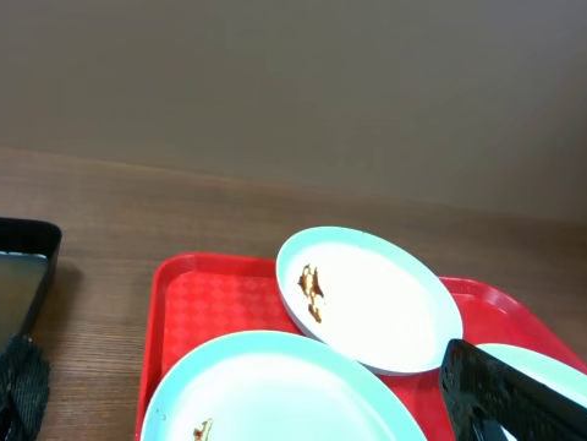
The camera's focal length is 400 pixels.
[request] To get the red tray at (214, 294) to the plate at (263, 385), which way does it have to go in the frame: down or up?
[a] up
[b] down
[reply] b
[request] Along the horizontal axis, is the end effector right of the red tray at (214, 294)?
[a] Yes
[b] No
[reply] a
[request] From the gripper, is the plate at (263, 385) toward the right or left edge of the image?
[a] left
[b] right
[reply] b
[request] Would going 20 centimeters forward leave the gripper's fingertips short of the plate at (263, 385)?
[a] No
[b] Yes
[reply] a
